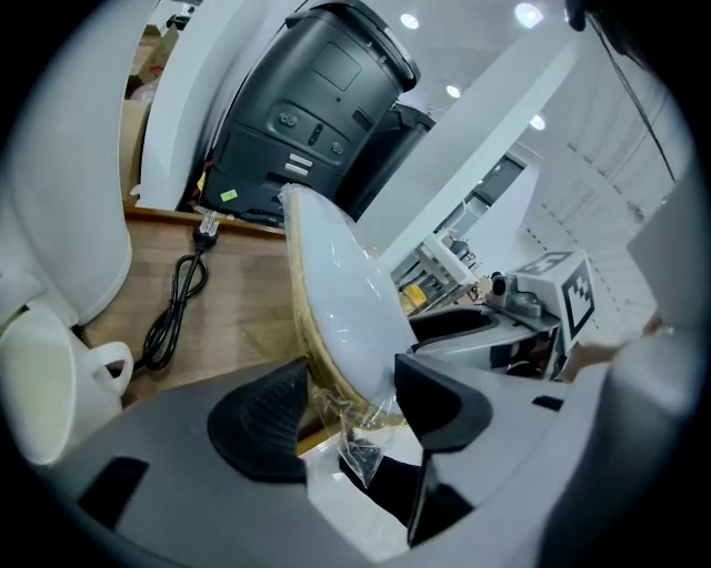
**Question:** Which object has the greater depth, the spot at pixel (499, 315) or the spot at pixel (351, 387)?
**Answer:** the spot at pixel (499, 315)

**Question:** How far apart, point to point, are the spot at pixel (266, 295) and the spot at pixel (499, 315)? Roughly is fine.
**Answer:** 10 in

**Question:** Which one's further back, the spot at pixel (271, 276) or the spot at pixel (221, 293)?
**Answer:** the spot at pixel (271, 276)

